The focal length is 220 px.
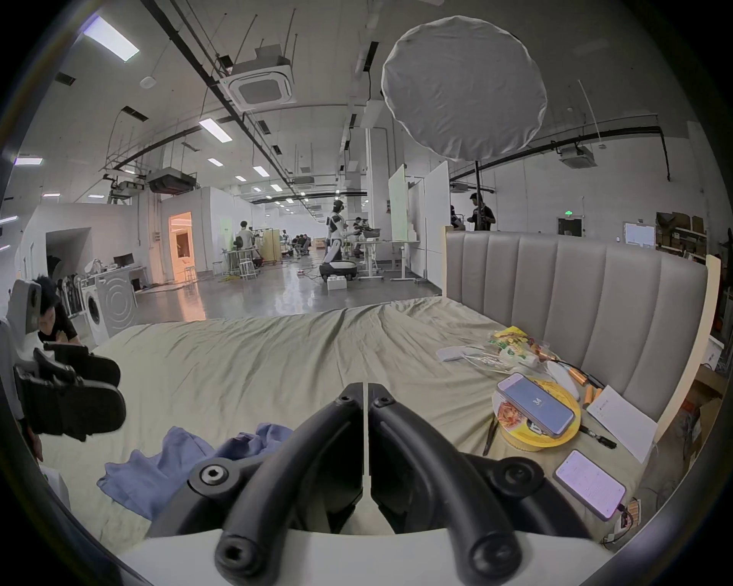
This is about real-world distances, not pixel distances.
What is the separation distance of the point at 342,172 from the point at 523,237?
25.473 ft

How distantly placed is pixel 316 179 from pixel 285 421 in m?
8.27

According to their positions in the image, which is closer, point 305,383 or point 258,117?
point 305,383

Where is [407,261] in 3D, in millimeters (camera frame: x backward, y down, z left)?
(-4700, -702, -892)

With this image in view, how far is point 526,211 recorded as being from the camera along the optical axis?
6.11 meters

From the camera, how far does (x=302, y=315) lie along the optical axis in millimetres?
969

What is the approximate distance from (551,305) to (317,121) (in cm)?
751.3

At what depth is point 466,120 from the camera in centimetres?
78.7

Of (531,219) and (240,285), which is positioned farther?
(531,219)

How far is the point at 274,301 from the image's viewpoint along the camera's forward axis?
10.509 ft

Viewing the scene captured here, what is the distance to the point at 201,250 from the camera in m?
5.55

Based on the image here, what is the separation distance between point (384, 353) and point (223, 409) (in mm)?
459

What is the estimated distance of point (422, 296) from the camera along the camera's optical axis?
294.6 centimetres

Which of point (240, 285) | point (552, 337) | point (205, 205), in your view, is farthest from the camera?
point (205, 205)

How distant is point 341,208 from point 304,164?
180.86 inches

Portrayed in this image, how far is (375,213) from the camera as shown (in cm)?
576.6

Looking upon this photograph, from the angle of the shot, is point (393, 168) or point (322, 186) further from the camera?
point (322, 186)

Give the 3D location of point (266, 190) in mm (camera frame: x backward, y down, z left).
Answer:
(-6664, -3653, 3568)

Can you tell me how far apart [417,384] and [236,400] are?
43.4 centimetres

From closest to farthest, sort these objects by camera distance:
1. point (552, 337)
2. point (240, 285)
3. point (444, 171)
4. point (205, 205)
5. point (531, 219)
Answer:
1. point (552, 337)
2. point (444, 171)
3. point (240, 285)
4. point (205, 205)
5. point (531, 219)

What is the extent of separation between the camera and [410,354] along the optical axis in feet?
1.98

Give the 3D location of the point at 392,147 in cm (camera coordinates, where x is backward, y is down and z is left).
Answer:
(-539.7, -428.1, -75.8)

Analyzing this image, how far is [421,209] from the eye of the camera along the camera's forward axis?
11.391 feet
